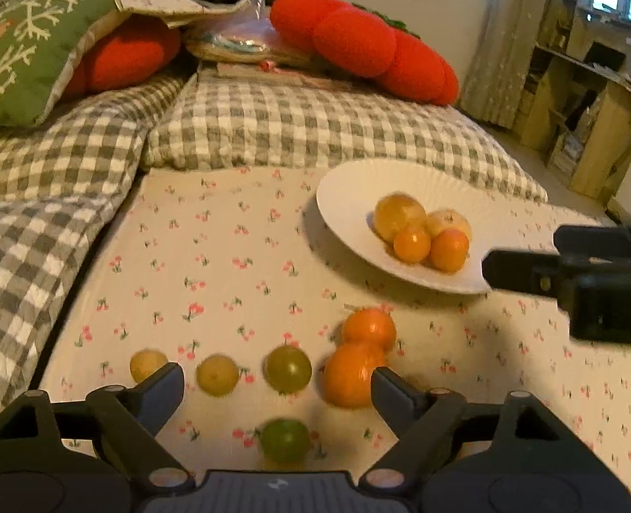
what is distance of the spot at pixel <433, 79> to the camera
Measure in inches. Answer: Approximately 20.6 in.
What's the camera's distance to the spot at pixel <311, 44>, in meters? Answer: The depth is 0.505 m.
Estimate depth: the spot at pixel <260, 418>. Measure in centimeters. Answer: Depth: 20.5 cm.
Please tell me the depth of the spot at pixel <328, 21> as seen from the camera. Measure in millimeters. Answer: About 465 mm from the camera.
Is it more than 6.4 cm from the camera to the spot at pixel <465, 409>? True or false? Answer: true
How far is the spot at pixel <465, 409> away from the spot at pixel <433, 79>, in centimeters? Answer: It comes to 56.6 cm.
